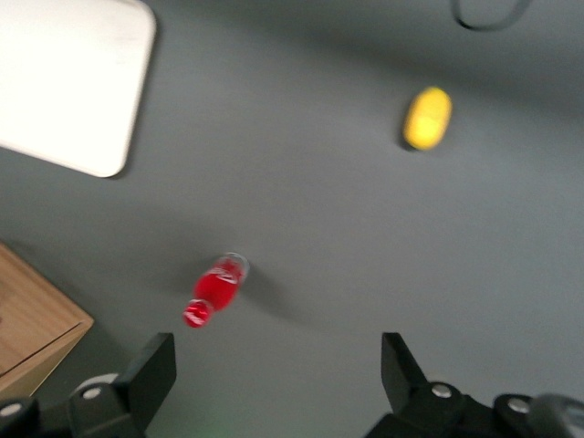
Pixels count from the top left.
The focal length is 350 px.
1. Please report the distance between the lens and the spot at pixel <533, 156>.
It's 542 mm away.
2. Is the distance from the camera to the spot at pixel <337, 31> smaller than the distance from the camera to the spot at pixel <230, 322>? Answer yes or no.
yes
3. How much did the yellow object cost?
Can't tell from the photo
4. Which is closer: the spot at pixel <160, 411>, the spot at pixel <155, 109>?
Closer: the spot at pixel <155, 109>
5. Looking at this photo, what's the depth of the point at <33, 318>?
About 523 mm.
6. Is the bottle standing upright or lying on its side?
Lying on its side
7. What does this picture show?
A grey surface holds a small red bottle and a yellow oval object, with a white rounded-corner panel and a wooden box-like item at the left and black gripper parts along the bottom edge.
